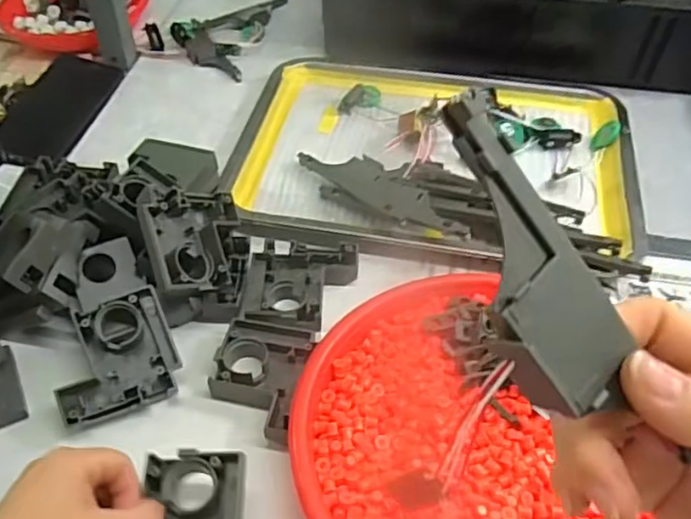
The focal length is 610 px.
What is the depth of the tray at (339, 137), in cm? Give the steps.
Edge pixels: (225, 161), (642, 210)
Actual size ≈ 37.9 cm
Size in pixels = √((642 − 225)² + (210 − 161)²) = 420 px
Depth = focal length × actual size ÷ size in pixels = 610 × 37.9 ÷ 420 = 55.0 cm
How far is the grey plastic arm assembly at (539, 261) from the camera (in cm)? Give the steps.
Edge pixels: (442, 117), (624, 404)
Actual size ≈ 9.1 cm
Size in pixels = √((624 − 442)² + (404 − 117)²) = 340 px
Depth = focal length × actual size ÷ size in pixels = 610 × 9.1 ÷ 340 = 16.3 cm
